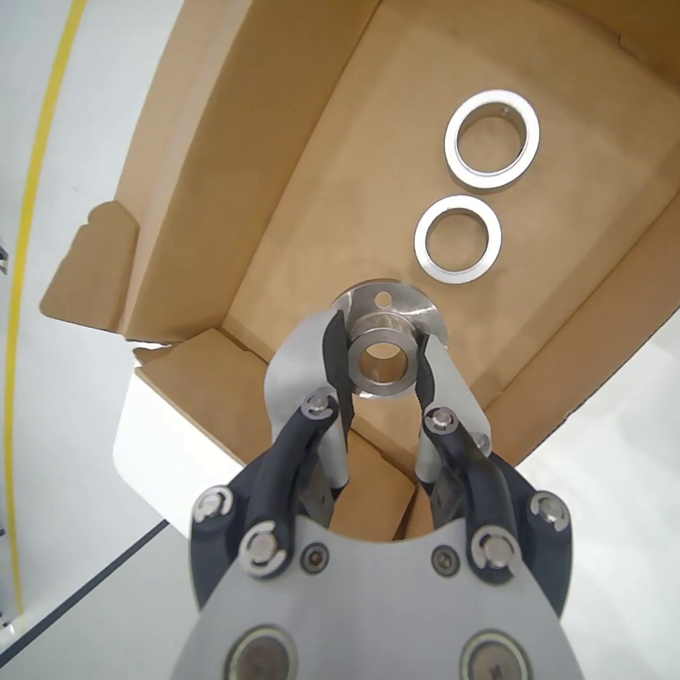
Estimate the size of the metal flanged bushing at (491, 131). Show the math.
True span ~ 5.1 cm
Edge pixels: (491, 89), (491, 190)
Span in pixels = 190 - 89 = 101 px
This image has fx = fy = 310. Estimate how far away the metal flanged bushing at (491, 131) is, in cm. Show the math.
Depth = focal length * true span / span in pixels = 310 * 5.1 / 101 = 15.7 cm
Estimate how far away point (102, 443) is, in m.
1.46
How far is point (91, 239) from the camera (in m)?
0.28
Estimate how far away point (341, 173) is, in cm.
20.0
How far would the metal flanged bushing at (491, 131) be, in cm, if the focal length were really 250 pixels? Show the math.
Depth = focal length * true span / span in pixels = 250 * 5.1 / 101 = 12.6 cm
